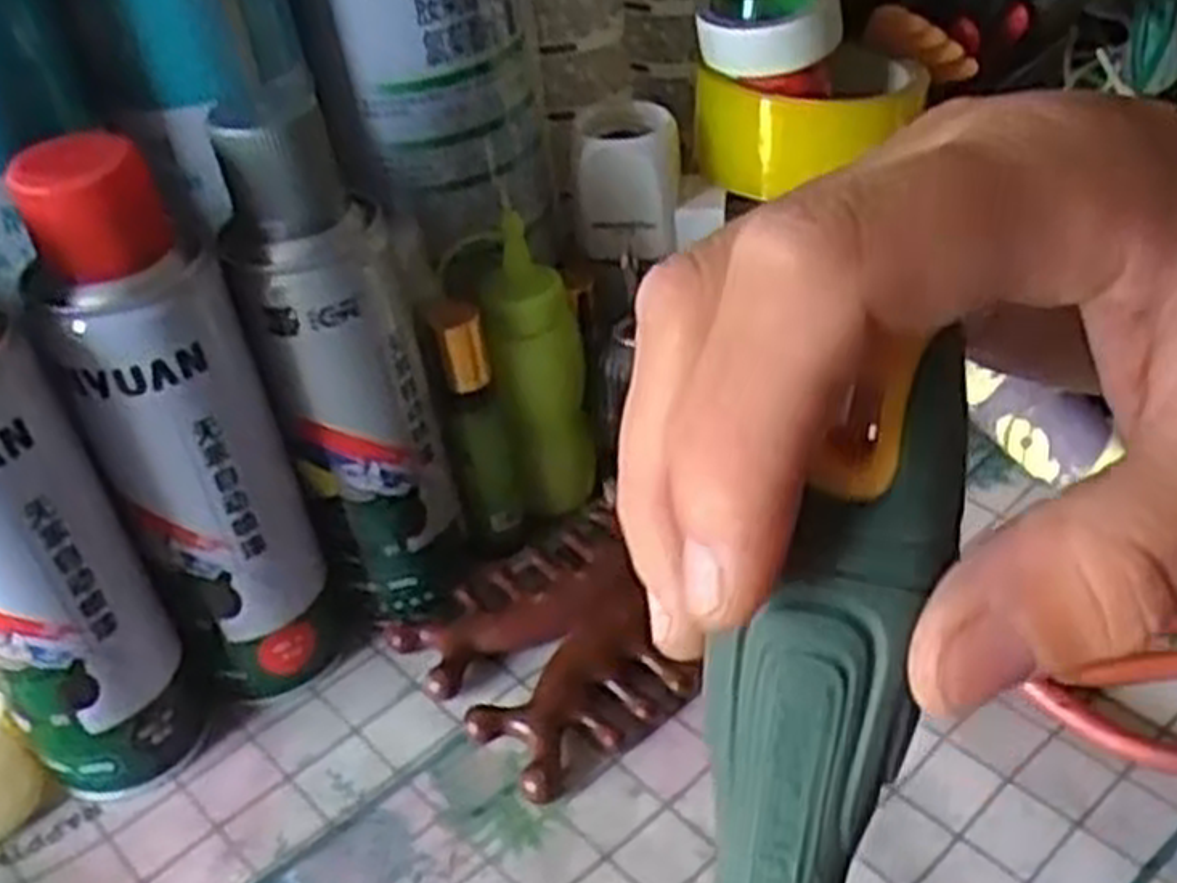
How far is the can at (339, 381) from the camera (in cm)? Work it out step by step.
Endpoints: (257, 92), (432, 619)
Actual span: about 18.4 cm
Span in the image = sqrt((432 - 257)^2 + (619 - 92)^2) = 555 px
Focal length: about 1270 px
Distance from the camera = focal length * actual span / span in the image = 1270 * 18.4 / 555 = 42.1 cm
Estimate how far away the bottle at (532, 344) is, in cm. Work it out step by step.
Endpoints: (506, 207), (570, 513)
Actual span: about 11.4 cm
Span in the image = sqrt((570 - 506)^2 + (513 - 207)^2) = 313 px
Distance from the camera = focal length * actual span / span in the image = 1270 * 11.4 / 313 = 46.3 cm
